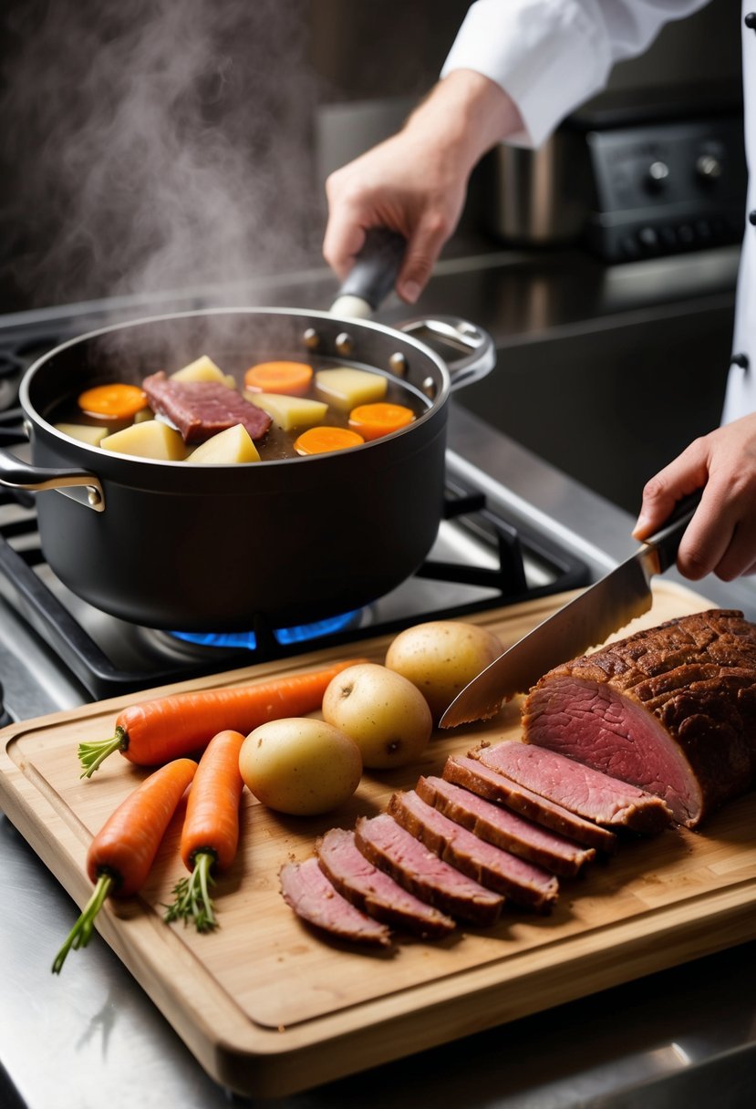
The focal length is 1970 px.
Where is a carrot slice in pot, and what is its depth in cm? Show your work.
Location: (326, 440)
Edges: (294, 444), (361, 436)
Size in the image = sqrt((361 - 294)^2 + (444 - 436)^2) = 67 px
True size: about 4.1 cm
Depth = focal length * true size / size in the image = 1970 * 4.1 / 67 = 120.6 cm
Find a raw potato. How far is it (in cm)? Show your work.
Location: (301, 765)
Edges: (240, 756), (360, 774)
Size in the image = sqrt((360 - 240)^2 + (774 - 756)^2) = 121 px
True size: about 6.4 cm
Depth = focal length * true size / size in the image = 1970 * 6.4 / 121 = 104.2 cm
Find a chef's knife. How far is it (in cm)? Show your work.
Location: (575, 624)
Edges: (440, 725), (699, 499)
Size in the image = sqrt((699 - 440)^2 + (725 - 499)^2) = 344 px
True size: about 19.8 cm
Depth = focal length * true size / size in the image = 1970 * 19.8 / 344 = 113.4 cm
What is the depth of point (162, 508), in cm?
108.5
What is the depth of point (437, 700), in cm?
113.6
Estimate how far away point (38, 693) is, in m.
1.161
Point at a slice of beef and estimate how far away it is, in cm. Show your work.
Location: (576, 786)
Edges: (479, 749), (667, 824)
Size in the image = sqrt((667 - 479)^2 + (824 - 749)^2) = 202 px
True size: about 10.8 cm
Depth = focal length * true size / size in the image = 1970 * 10.8 / 202 = 105.3 cm
